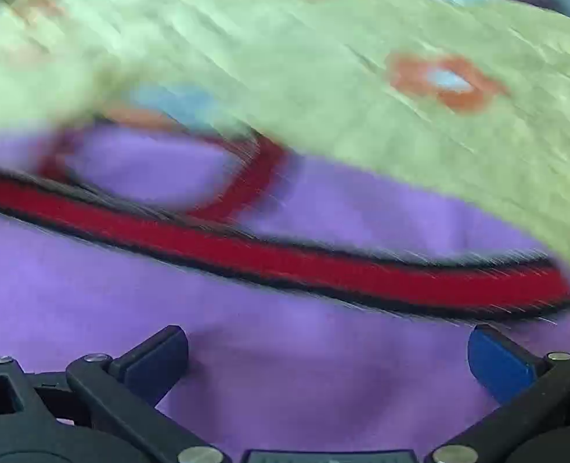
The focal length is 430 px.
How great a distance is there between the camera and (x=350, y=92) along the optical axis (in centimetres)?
30.8

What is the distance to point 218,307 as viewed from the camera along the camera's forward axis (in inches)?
6.96

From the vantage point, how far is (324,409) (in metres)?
0.143

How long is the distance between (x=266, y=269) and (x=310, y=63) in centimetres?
22.5

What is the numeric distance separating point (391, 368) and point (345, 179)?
108 millimetres

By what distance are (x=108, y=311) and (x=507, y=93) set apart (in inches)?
12.58

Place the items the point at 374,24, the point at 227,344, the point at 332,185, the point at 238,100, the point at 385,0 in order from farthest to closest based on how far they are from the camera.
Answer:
1. the point at 385,0
2. the point at 374,24
3. the point at 238,100
4. the point at 332,185
5. the point at 227,344

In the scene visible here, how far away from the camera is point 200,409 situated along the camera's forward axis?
0.476ft

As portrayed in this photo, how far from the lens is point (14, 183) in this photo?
0.239 m

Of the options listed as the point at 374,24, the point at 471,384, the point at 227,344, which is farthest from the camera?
the point at 374,24

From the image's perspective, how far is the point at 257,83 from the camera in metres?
0.323

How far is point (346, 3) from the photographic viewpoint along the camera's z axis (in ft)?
1.549

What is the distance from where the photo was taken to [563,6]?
1.618m

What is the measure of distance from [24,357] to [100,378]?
11.9 centimetres

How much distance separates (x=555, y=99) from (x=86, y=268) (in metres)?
0.359

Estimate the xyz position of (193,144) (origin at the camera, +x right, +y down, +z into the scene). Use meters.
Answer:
(-0.052, -0.049, 0.239)

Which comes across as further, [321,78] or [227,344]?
[321,78]

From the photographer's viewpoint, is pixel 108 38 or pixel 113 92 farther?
pixel 108 38

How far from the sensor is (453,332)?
0.158 m

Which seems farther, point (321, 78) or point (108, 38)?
point (108, 38)

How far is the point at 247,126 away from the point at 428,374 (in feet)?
0.646

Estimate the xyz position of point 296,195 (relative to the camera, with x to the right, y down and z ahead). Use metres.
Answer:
(0.006, -0.018, 0.216)

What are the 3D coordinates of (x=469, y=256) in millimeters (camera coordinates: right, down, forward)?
(84, 11, 185)
